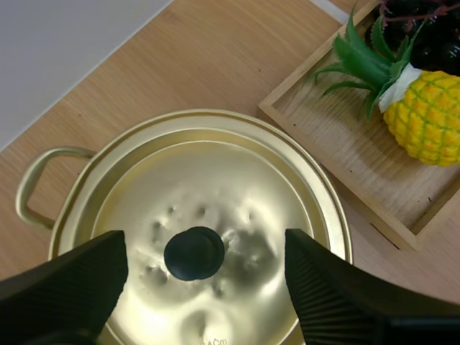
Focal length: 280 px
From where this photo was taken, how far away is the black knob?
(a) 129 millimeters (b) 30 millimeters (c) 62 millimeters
a
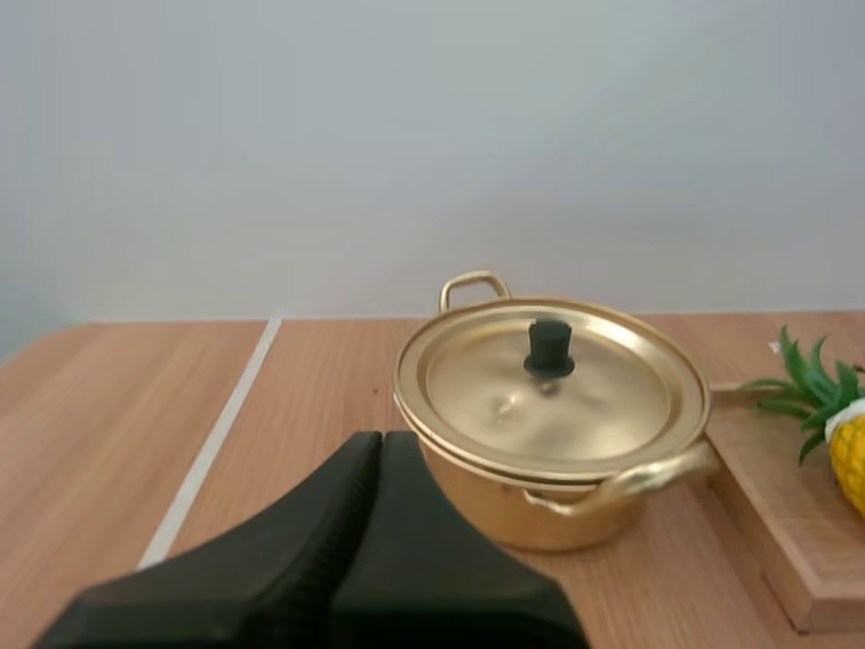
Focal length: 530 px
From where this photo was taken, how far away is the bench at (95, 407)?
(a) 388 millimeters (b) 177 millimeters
a
